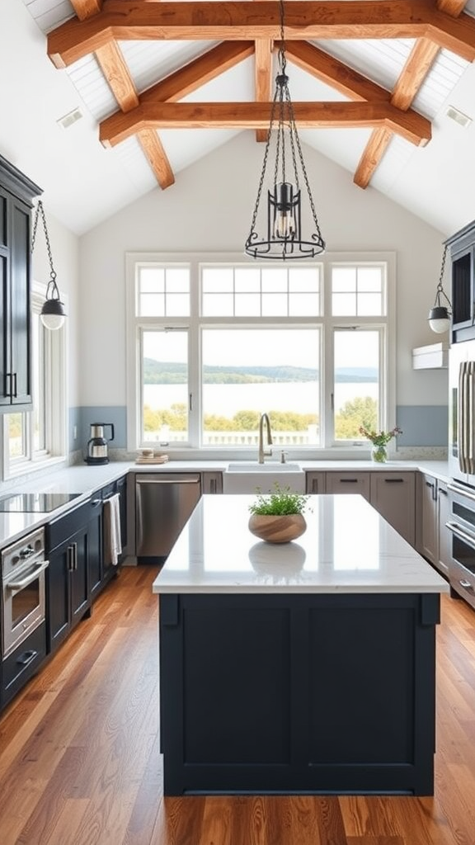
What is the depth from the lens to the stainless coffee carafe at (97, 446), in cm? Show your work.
Edges: (104, 422), (95, 465)
Actual size across the line of sight ≈ 40.0 cm
Size in pixels = √((104 − 95)² + (465 − 422)²) = 44 px
Focal length ≈ 660 px
Distance = focal length × actual size / size in pixels = 660 × 40.0 / 44 = 600.0 cm
